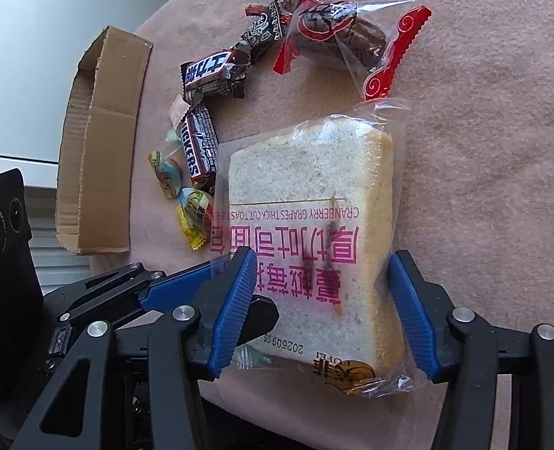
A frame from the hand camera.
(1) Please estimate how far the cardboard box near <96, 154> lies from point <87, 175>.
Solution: about 3 cm
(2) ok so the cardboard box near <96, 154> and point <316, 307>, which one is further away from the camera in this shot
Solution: the cardboard box near <96, 154>
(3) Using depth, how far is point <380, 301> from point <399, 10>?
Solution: about 14 cm
